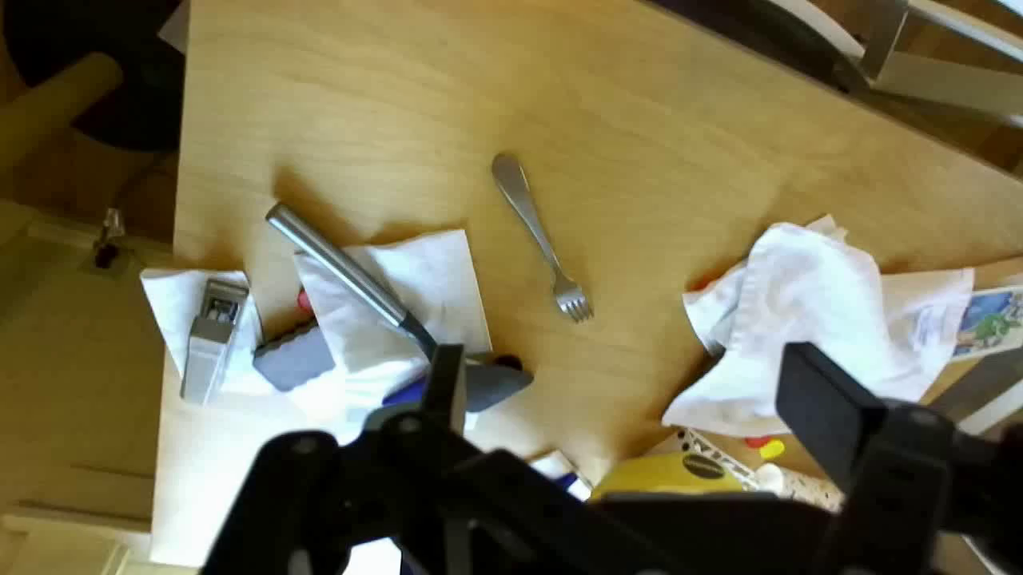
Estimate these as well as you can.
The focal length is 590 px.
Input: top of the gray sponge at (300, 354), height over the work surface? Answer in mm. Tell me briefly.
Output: Its top is 29 mm up.
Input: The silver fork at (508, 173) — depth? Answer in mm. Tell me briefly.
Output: Roughly 514 mm from the viewpoint.
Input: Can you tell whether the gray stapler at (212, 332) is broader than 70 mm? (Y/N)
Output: N
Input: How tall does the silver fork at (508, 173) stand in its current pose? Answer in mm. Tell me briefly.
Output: It's 17 mm tall.
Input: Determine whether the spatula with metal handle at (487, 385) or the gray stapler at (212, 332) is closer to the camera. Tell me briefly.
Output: The gray stapler is closer.
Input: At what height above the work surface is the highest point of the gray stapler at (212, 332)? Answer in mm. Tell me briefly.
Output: It reaches 62 mm.
